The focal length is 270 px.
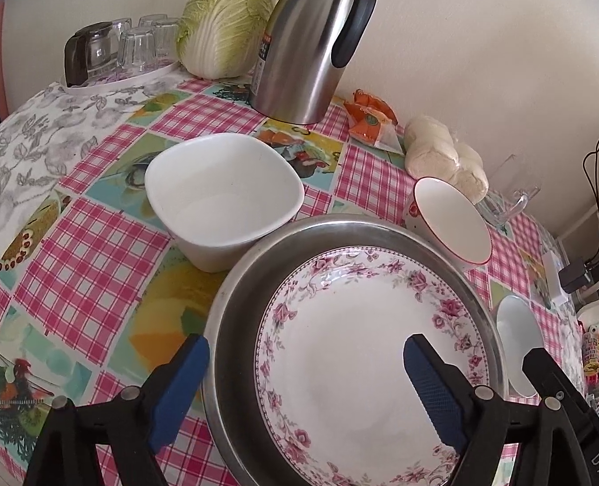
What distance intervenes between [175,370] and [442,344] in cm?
20.1

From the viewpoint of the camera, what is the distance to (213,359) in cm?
12.2

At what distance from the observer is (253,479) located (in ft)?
0.295

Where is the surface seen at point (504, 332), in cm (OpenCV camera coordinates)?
(23.5, 9.8, 23.4)

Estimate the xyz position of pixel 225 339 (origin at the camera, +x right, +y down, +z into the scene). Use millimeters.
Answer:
(-39, 50, 132)

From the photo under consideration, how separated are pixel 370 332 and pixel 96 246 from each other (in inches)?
9.42

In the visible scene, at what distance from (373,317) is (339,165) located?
0.695ft

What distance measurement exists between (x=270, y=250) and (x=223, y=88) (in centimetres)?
36.2

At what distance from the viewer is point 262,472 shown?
0.307ft

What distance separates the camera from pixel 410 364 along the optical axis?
9.6cm

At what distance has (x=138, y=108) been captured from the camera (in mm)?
310

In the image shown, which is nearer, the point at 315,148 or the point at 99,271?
the point at 99,271

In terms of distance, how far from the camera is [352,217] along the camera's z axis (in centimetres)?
21.2

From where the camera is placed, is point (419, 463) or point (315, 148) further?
point (315, 148)

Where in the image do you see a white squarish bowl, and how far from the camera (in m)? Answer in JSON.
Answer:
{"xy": [221, 198], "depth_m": 0.253}

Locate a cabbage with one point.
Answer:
[226, 21]

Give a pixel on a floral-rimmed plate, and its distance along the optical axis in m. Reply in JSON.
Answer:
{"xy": [364, 358], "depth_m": 0.176}

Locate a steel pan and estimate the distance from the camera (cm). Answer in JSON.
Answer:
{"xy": [235, 305], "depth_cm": 14.6}

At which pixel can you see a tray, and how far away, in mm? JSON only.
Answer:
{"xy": [117, 82], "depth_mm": 325}

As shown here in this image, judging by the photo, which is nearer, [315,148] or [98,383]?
[98,383]

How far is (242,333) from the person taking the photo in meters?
0.137

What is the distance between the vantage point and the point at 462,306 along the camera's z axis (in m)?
0.193
